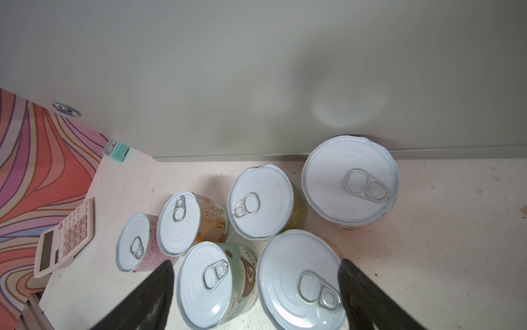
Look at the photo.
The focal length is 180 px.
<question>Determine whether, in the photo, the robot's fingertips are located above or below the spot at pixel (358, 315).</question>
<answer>Above.</answer>
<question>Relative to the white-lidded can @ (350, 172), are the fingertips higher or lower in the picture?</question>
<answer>Lower.</answer>
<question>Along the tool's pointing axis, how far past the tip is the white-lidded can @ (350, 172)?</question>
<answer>7.5 cm forward.</answer>
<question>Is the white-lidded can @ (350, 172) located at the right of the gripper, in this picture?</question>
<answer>yes</answer>
